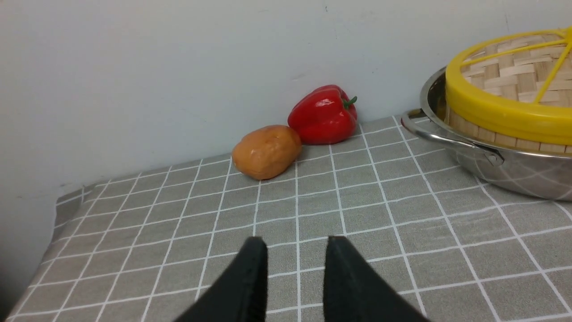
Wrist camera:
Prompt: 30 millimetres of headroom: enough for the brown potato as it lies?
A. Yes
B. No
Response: B

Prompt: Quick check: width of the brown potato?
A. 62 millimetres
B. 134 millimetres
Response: A

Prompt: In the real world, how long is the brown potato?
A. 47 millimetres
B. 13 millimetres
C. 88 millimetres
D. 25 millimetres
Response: C

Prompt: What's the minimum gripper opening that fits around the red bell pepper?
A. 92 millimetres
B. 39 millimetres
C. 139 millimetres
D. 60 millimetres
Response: A

